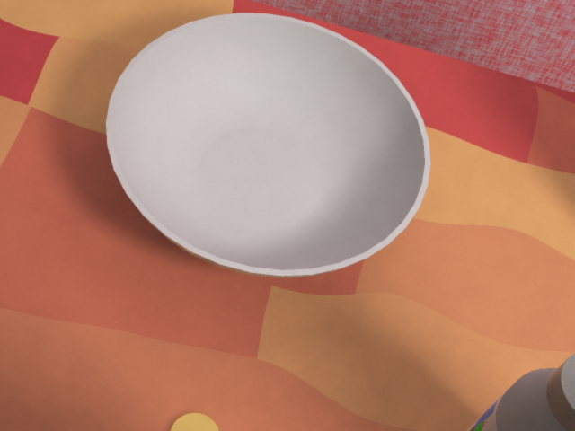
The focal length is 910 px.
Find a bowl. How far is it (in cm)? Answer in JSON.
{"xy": [268, 145], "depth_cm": 50.2}
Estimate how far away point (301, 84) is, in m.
0.513
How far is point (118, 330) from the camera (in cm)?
43.1
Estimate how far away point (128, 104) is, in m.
0.462
